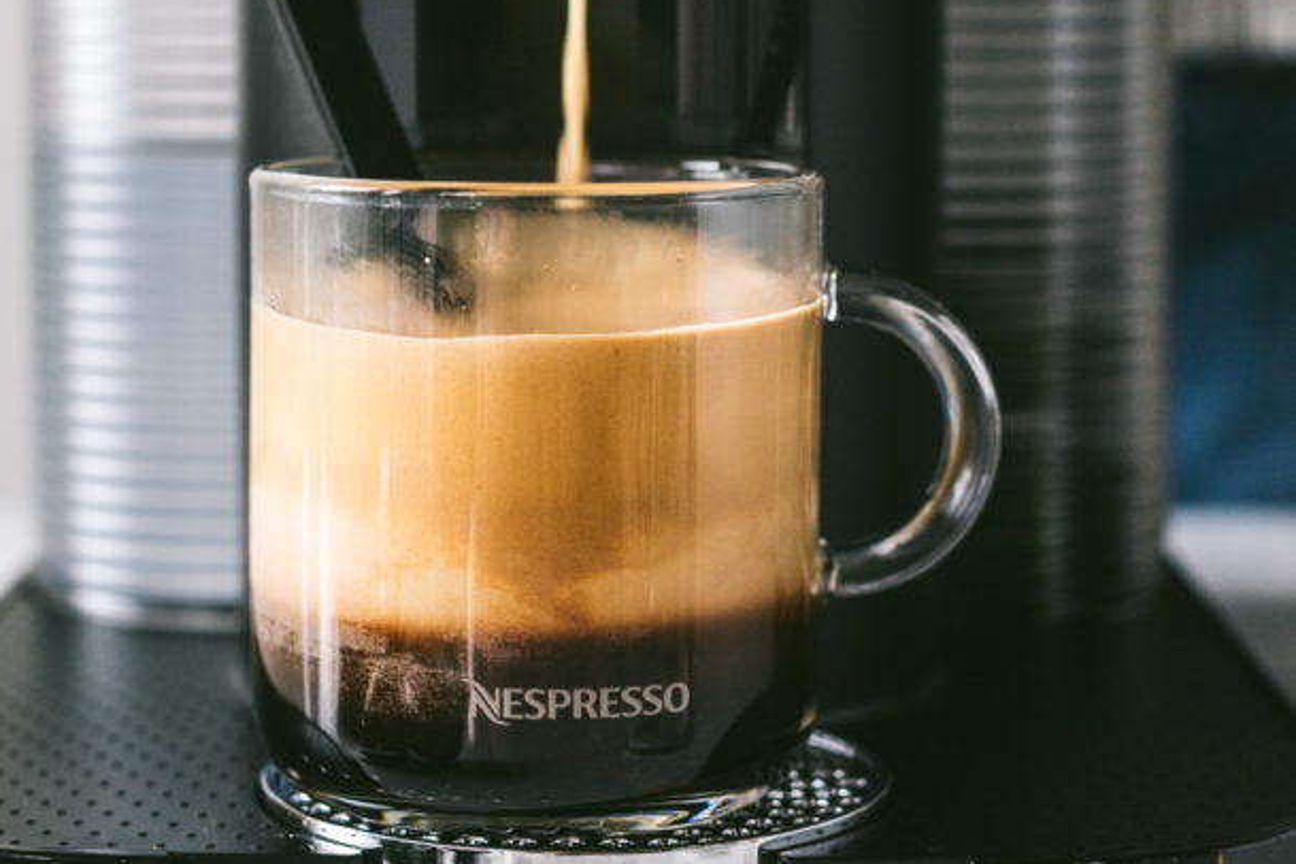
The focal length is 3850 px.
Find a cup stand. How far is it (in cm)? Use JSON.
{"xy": [596, 843], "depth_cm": 55.3}
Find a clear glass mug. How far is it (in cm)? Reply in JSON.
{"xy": [558, 490], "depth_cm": 54.5}
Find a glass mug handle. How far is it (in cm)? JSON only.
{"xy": [960, 435], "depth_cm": 58.2}
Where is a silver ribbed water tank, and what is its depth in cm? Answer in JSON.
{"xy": [130, 5], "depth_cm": 73.6}
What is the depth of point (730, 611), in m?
0.557
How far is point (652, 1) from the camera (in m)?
0.629
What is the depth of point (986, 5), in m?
0.725
